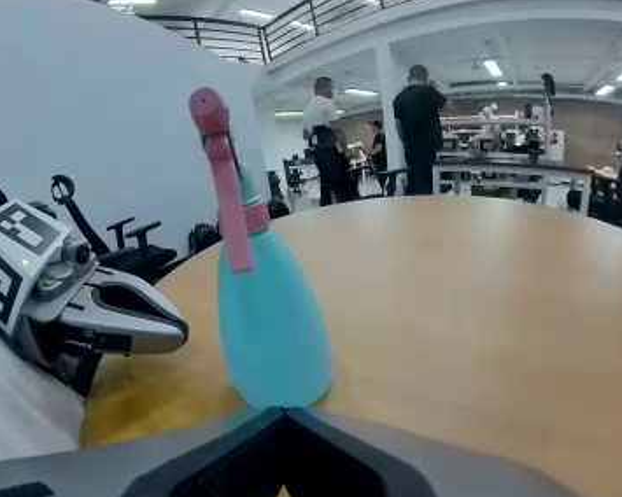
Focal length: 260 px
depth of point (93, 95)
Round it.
roughly 161 centimeters
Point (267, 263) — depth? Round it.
roughly 14 centimeters
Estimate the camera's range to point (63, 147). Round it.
roughly 148 centimeters
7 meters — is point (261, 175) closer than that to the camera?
yep
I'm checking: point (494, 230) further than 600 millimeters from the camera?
nope
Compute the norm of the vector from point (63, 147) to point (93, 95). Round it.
roughly 51 centimeters
